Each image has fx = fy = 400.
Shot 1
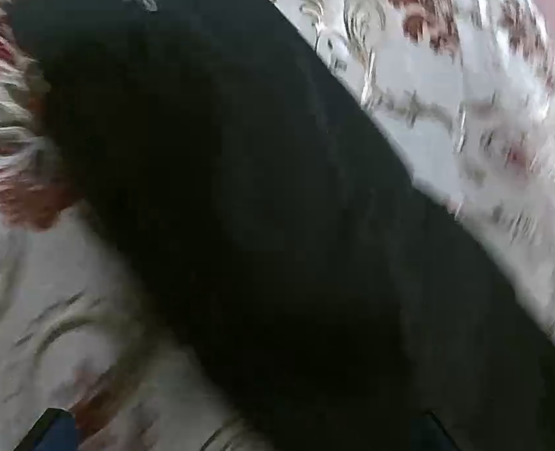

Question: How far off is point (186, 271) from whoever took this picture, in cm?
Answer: 13.3 centimetres

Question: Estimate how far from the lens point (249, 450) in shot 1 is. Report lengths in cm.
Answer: 12.5 centimetres

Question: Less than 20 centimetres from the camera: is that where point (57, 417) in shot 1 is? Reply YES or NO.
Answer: YES

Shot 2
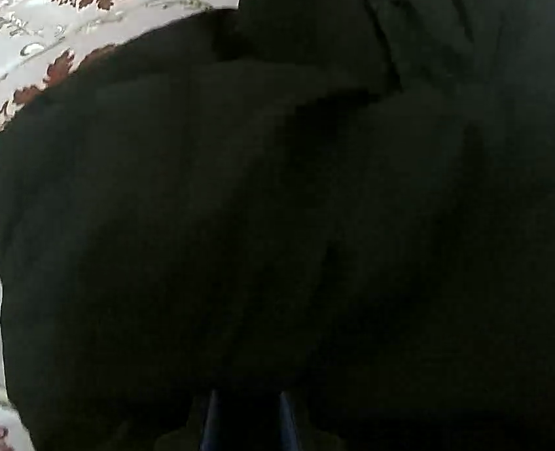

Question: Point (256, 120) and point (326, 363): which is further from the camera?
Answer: point (256, 120)

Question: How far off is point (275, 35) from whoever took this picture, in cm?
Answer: 20.0 centimetres

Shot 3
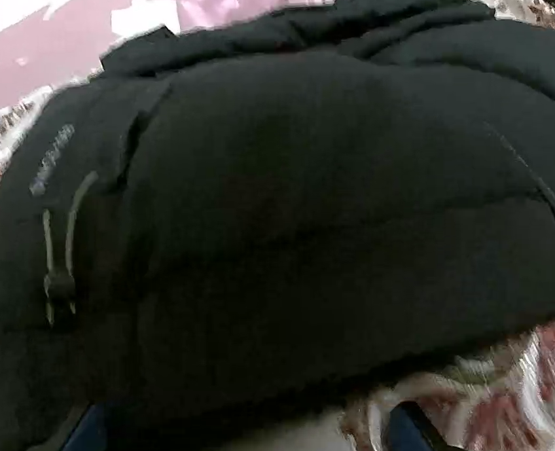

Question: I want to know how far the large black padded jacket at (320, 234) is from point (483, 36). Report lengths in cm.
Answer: 31.6 centimetres

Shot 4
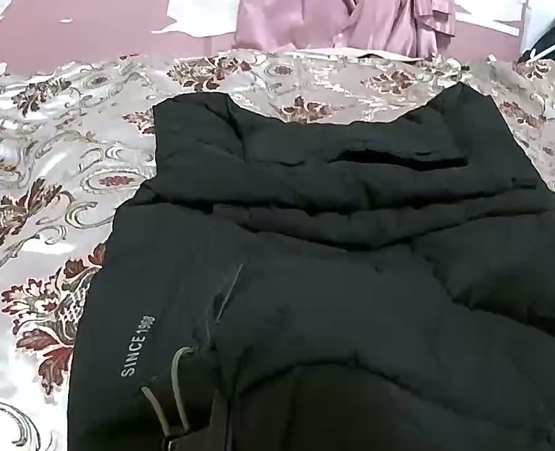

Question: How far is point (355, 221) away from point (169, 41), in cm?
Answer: 107.0 centimetres

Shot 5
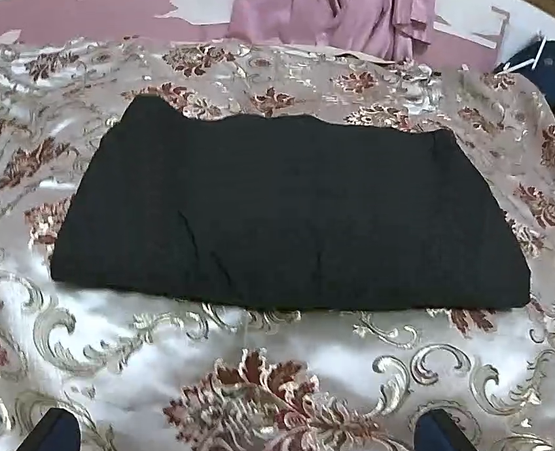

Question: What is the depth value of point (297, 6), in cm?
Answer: 122.8 centimetres

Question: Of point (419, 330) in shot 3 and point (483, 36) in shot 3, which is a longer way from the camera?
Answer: point (483, 36) in shot 3

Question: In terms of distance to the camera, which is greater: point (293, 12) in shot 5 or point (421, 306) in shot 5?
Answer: point (293, 12) in shot 5

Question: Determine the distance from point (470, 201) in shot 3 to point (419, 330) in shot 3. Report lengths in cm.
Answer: 4.9 centimetres

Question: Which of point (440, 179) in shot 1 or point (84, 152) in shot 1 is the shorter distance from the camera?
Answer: point (84, 152) in shot 1

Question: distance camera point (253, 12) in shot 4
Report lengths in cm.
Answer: 113.6 centimetres

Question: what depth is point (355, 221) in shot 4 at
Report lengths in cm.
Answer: 40.2 centimetres

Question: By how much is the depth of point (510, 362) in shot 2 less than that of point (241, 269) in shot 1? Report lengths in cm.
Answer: 4.5 centimetres

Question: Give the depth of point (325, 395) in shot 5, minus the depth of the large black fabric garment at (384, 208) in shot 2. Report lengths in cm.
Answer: 23.7 centimetres

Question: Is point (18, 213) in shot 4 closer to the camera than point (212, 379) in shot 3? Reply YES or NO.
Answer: NO

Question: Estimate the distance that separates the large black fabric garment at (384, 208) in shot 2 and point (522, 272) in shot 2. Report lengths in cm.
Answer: 4.8 centimetres

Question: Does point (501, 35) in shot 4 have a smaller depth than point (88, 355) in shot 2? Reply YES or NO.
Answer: NO

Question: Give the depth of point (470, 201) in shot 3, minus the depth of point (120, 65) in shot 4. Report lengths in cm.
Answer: -83.5 centimetres

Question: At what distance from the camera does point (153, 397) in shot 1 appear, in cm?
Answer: 11.5 centimetres

